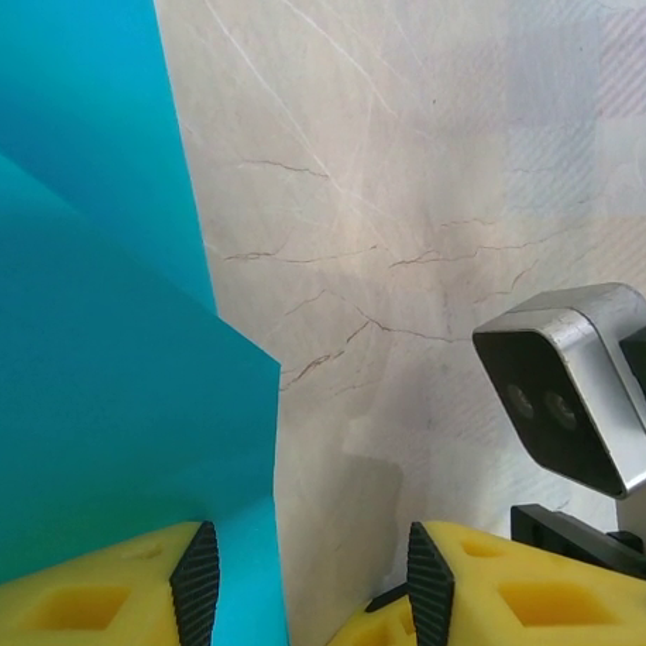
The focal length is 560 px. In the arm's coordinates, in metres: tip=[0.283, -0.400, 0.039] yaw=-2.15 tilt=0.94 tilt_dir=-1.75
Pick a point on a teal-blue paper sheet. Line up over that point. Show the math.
Teal-blue paper sheet: pixel (65, 405)
Where the gripper would land: (230, 518)
Offset right in the picture ≈ -0.030 m
Offset up in the picture ≈ 0.027 m
Picture right, in the arm's axes = (cos(yaw), sin(yaw)) = (cos(-2.15), sin(-2.15)) = (-0.547, -0.837)
Picture up, in the arm's axes = (-sin(yaw), cos(yaw)) = (0.837, -0.547)
Move = offset right × picture right + offset up × picture up = -0.030 × (-0.547, -0.837) + 0.027 × (0.837, -0.547) = (0.039, 0.010) m
New position = tip + move = (0.283, -0.400) + (0.039, 0.010) = (0.322, -0.390) m
Length of the move = √(0.039² + 0.010²) = 0.040 m
Lined up to begin with (within 0.02 m)? 0.040 ≥ 0.02, so no
